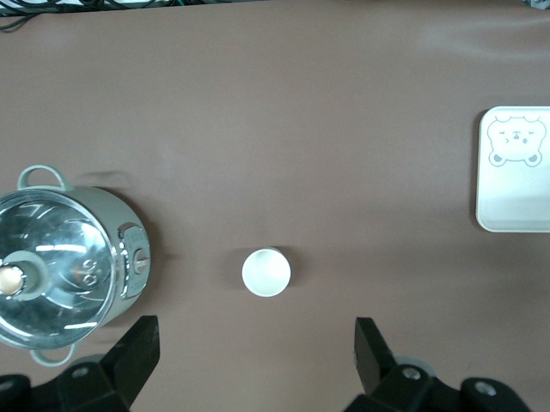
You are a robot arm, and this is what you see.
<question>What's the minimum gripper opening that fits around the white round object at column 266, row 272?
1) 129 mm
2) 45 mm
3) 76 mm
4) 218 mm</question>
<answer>3</answer>
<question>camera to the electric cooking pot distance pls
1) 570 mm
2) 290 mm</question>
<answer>1</answer>
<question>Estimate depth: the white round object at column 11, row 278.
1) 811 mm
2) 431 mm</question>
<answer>2</answer>
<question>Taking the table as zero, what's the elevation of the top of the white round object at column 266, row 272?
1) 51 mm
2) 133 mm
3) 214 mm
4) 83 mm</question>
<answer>4</answer>
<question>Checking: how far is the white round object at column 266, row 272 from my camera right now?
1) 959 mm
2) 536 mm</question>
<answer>2</answer>
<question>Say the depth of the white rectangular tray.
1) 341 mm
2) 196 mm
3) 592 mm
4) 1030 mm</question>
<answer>3</answer>
